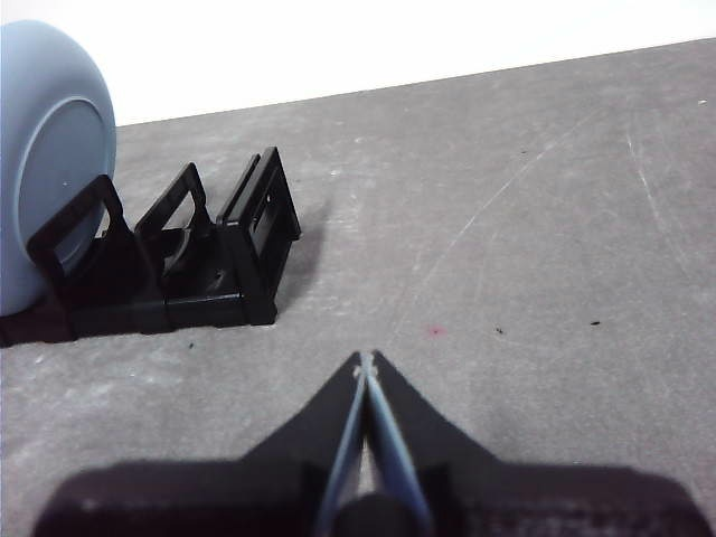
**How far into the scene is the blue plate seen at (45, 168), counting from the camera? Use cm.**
32 centimetres.

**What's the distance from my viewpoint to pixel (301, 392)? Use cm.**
28 centimetres.

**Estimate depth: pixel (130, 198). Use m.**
0.55 metres.

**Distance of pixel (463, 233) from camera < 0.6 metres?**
Yes.

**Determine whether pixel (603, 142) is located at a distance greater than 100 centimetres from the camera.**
No.

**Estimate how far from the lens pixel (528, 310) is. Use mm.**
305 millimetres.

